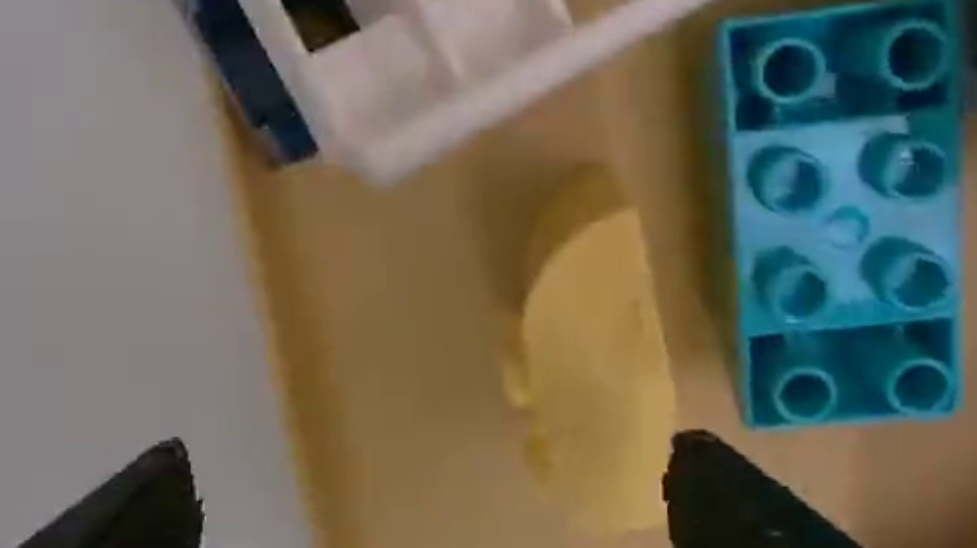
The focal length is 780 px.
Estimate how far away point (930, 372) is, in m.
0.122
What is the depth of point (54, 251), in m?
0.160
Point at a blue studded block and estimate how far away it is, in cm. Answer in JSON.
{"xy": [844, 213], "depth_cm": 11.9}
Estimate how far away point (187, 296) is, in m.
0.157
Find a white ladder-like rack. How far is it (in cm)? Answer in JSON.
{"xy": [501, 16], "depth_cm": 9.3}
